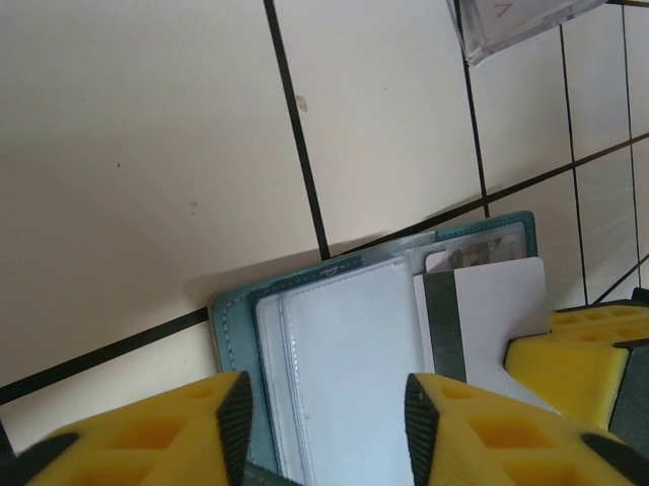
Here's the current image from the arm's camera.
Between the spot at column 271, row 70 and the spot at column 147, row 349, how far is it?
1: 0.092 m
2: 0.042 m
-> 1: 0.092 m
Find the depth of the spot at column 167, row 438.
1: 0.108 m
2: 0.243 m
3: 0.162 m
4: 0.072 m
-> 4: 0.072 m
Quick one: the spot at column 170, row 339 nearer the lens than the spot at column 294, row 167?
1: Yes
2: No
-> 1: Yes
How far is the spot at column 641, row 322 away from the spot at column 170, row 339?
1: 0.178 m
2: 0.376 m
-> 1: 0.178 m
